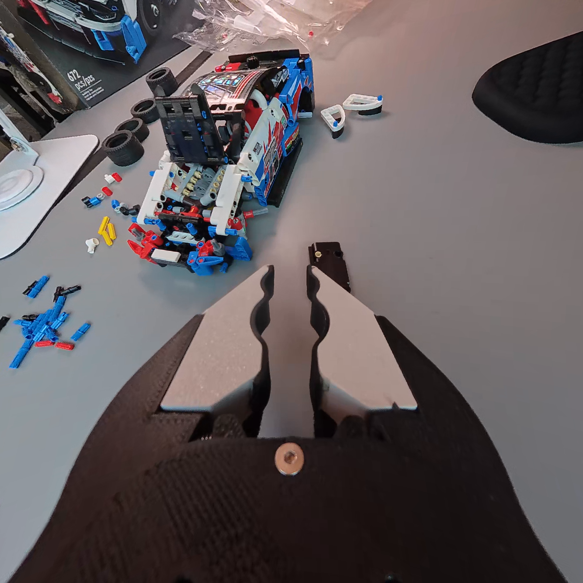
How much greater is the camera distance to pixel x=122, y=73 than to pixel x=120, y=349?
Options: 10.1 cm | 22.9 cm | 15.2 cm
22.9 cm

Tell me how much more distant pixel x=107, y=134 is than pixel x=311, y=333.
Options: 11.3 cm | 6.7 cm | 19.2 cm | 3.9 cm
19.2 cm

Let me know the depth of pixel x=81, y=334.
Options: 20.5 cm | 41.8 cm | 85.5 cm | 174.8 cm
20.5 cm

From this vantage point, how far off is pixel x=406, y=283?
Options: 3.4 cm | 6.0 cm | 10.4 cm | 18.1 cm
18.1 cm

